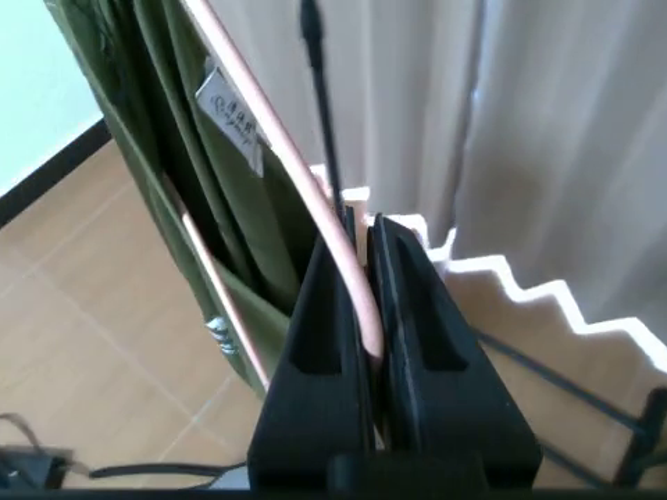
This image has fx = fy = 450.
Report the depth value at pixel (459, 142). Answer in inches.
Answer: ~37.5 inches
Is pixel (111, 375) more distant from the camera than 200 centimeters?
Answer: No
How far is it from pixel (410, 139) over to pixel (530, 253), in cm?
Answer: ~41.0 centimeters
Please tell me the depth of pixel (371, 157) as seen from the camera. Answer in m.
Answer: ~1.150 meters
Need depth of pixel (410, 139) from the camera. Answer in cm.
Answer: ~99.5 centimeters
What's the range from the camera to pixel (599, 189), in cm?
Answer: ~84.4 centimeters
